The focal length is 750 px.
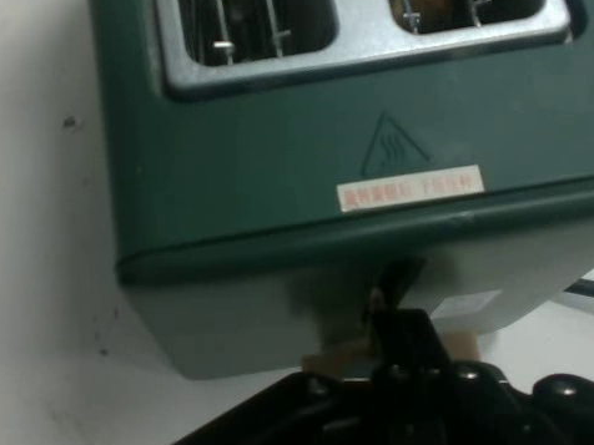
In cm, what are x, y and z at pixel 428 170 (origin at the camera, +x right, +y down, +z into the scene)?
(2.8, -1.1, 15.9)

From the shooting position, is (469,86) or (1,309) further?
(1,309)

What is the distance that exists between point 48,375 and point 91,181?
0.084m

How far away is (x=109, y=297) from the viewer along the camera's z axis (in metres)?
0.310

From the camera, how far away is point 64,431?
0.292 meters

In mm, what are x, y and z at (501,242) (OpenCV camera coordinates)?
(45, 4, 167)

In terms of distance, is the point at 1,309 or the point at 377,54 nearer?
the point at 377,54

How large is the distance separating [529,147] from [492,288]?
2.52 inches

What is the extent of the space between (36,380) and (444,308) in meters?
0.166

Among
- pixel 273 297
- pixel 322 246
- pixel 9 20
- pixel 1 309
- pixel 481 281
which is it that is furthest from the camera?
pixel 9 20

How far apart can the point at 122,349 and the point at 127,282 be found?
6.11 inches

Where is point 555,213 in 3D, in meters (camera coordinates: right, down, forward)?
(0.055, -0.002, 0.162)

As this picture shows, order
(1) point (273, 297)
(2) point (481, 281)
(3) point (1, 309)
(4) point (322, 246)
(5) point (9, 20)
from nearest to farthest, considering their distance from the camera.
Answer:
(4) point (322, 246) → (1) point (273, 297) → (2) point (481, 281) → (3) point (1, 309) → (5) point (9, 20)

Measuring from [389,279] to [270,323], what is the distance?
4.3cm

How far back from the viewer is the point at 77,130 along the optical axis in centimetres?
33.4

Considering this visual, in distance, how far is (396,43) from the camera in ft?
0.549

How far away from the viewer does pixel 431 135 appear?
0.530 ft

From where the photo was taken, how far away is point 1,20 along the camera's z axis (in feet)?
1.156

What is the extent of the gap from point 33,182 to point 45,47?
6.8 centimetres

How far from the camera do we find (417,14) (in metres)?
0.196

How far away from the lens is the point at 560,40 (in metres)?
0.172

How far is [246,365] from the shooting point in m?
0.272
